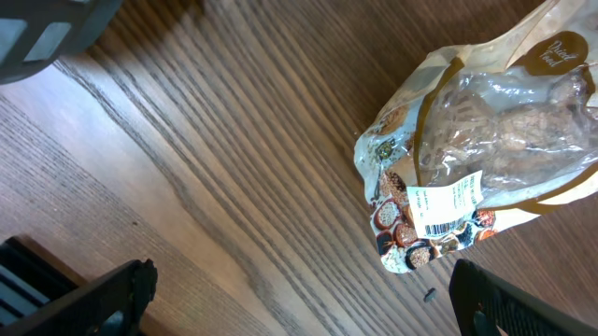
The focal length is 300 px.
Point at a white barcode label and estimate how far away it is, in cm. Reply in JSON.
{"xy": [443, 204], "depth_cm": 16.6}
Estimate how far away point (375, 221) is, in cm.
18.0
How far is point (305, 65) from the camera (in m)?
0.169
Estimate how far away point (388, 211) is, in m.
0.182
